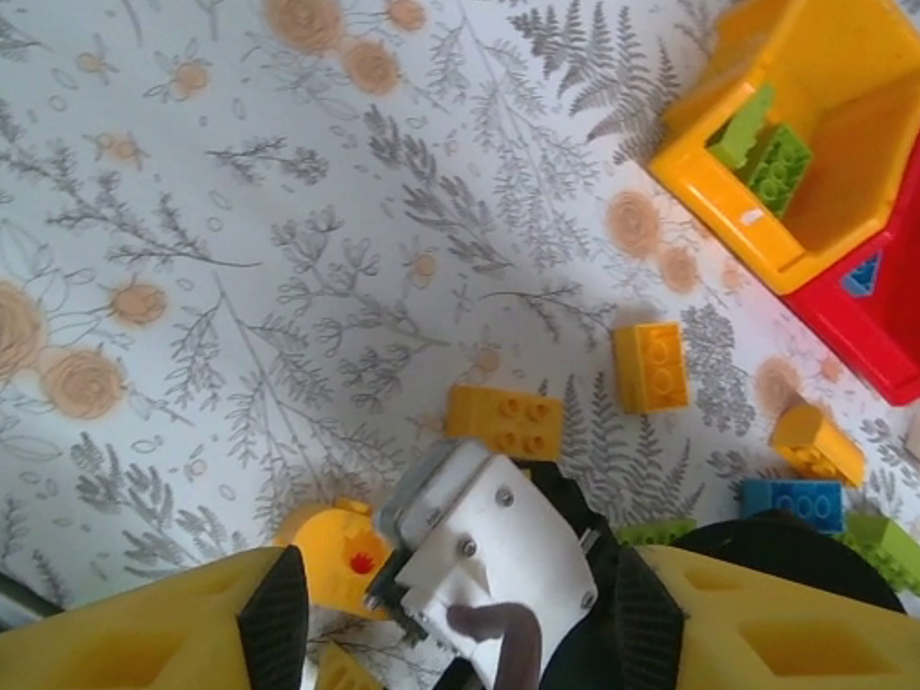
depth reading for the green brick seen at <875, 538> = 43.6 cm
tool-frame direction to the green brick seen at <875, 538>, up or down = down
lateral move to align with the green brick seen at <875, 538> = right 26.3 cm
